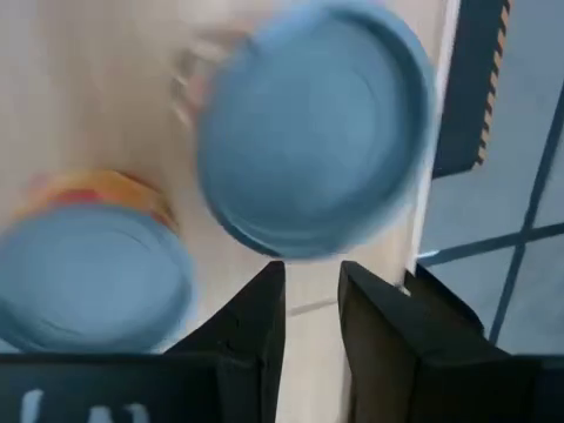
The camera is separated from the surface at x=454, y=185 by 145.3 cm.
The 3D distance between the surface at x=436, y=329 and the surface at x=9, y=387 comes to 6.2 cm.
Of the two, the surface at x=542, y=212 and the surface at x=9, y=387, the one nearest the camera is the surface at x=9, y=387.
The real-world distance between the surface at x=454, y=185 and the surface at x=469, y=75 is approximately 40.3 cm.
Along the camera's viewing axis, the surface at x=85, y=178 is 16.4 cm out.
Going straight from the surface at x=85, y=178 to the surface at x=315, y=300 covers 15.6 cm.
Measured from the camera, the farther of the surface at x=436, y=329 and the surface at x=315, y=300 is the surface at x=315, y=300.
